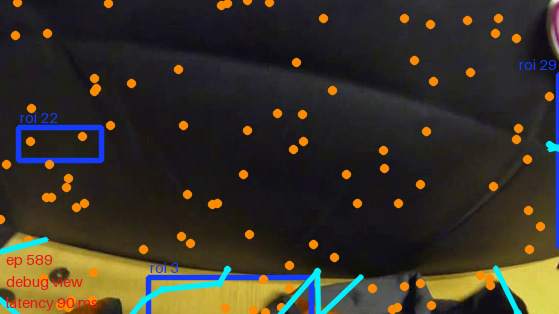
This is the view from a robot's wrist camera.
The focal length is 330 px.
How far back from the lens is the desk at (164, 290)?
0.304 m
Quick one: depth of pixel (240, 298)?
0.318 m
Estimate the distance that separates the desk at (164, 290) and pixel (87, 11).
0.305 m
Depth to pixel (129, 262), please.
0.327 m
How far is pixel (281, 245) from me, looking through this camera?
0.284 m
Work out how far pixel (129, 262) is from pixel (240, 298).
0.136 m
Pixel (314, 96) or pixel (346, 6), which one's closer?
pixel (346, 6)
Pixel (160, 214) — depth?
0.246 m
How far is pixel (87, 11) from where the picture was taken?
0.129 m
